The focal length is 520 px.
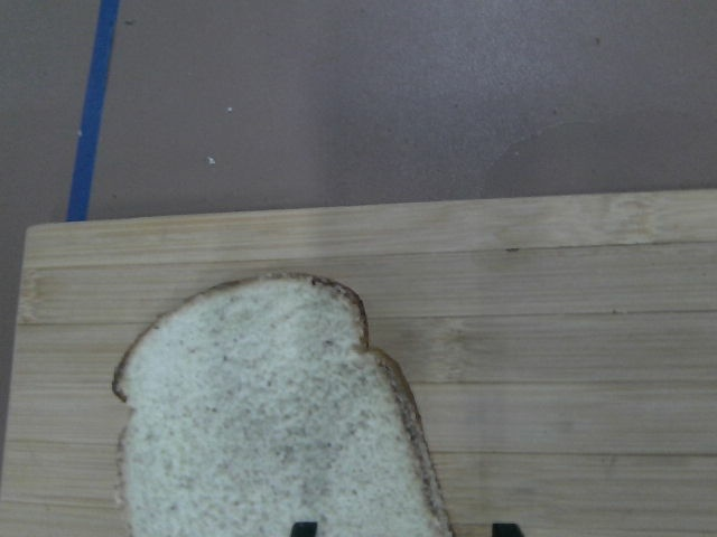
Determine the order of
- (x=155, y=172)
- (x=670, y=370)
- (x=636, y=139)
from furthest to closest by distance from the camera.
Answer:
(x=155, y=172) > (x=636, y=139) > (x=670, y=370)

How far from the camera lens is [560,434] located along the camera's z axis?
170 millimetres

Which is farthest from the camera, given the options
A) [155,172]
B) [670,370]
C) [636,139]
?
[155,172]

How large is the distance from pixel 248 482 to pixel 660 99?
0.681 ft

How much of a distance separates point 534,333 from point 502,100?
3.79 inches

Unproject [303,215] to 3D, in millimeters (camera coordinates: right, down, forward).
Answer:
(-21, -20, 197)

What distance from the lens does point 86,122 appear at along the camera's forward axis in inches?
9.42

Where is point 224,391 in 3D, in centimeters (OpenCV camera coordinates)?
(-4.6, 4.3, 17.9)

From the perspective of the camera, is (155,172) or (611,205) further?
(155,172)

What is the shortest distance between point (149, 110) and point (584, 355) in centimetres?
20.8

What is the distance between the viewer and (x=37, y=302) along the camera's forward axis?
20.9 cm

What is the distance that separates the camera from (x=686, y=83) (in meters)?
0.199

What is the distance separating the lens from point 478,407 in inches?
6.92

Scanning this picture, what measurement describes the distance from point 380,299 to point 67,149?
0.165 metres

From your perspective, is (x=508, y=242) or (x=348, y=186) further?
(x=348, y=186)

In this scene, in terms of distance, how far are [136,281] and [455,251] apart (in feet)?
0.408

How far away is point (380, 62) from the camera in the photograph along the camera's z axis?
0.723 feet

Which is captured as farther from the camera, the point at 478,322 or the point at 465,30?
the point at 465,30

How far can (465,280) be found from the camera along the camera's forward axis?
0.600 ft

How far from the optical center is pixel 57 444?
0.198m

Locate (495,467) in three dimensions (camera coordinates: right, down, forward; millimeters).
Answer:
(46, 67, 172)

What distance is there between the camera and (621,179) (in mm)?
196

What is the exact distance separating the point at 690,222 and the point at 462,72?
0.339 feet
